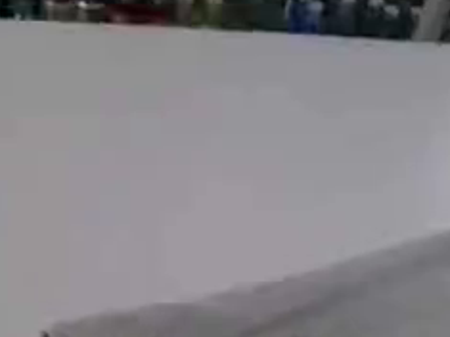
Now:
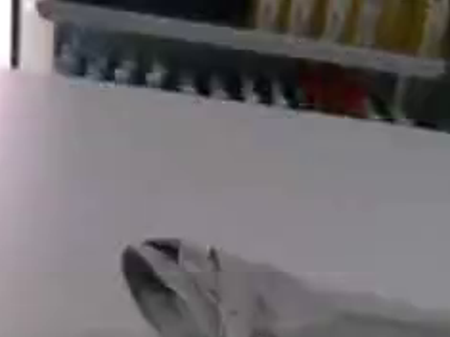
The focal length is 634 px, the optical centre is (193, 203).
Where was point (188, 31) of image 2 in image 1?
out of view
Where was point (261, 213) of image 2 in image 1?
[57, 157]
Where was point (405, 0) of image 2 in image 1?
out of view
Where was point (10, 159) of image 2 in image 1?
out of view
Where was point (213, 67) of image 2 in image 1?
out of view
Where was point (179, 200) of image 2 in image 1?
out of view
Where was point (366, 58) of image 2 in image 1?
out of view
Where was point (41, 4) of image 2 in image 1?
out of view
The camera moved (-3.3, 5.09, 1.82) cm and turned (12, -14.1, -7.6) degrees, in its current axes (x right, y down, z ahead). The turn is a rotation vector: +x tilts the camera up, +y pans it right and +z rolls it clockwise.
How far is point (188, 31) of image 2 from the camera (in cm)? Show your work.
Same point in image 1: out of view, so can't triangulate
Estimated depth ≈ 133.5 cm
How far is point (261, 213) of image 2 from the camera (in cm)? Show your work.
Same point in image 1: (57, 157)
Lens distortion: small
Corrected for the turn = (57, 157) rotated by (-12, 14.1, 7.6) degrees = (213, 283)
Shift in y = 283 − 213 = 70 px
Pixels from centre = 283 − 203 = 80 px
Depth = (focal length × move down − pixels from centre × move ahead) ÷ shift = (634 × 5.09 − 80 × 1.82) ÷ 70 = (3227.06 − 145.6) ÷ 70 = 3081.46 ÷ 70 = 44.0 cm
